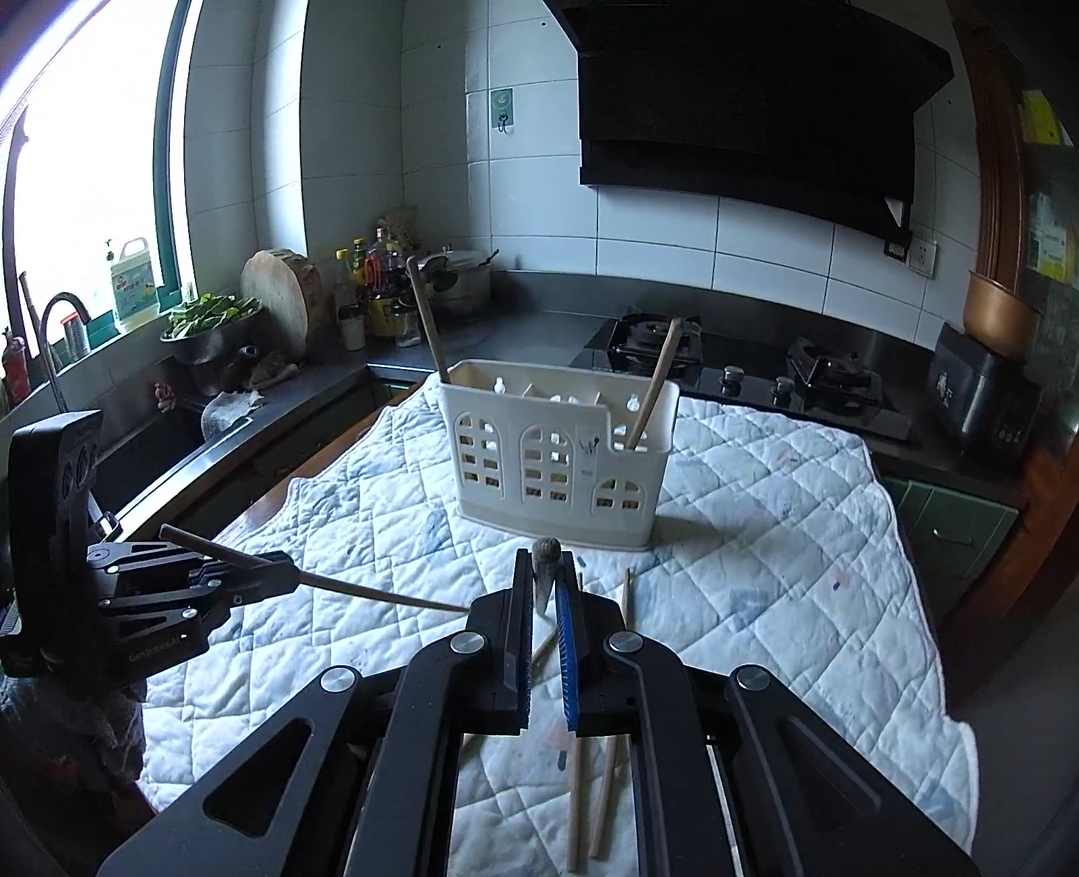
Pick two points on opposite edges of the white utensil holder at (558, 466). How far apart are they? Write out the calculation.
Physical size ≈ 18.3 cm
Edges: (449, 439), (664, 468)
Apparent size = sqrt((664 - 449)^2 + (468 - 439)^2) = 217 px
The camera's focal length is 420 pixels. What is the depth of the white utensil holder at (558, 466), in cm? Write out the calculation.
Depth = focal length * physical size / apparent size = 420 * 18.3 / 217 = 35.4 cm
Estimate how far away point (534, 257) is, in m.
1.120
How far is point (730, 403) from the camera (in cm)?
67.5
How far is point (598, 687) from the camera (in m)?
0.070
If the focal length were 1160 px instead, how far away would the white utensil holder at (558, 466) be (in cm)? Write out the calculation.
Depth = focal length * physical size / apparent size = 1160 * 18.3 / 217 = 97.8 cm
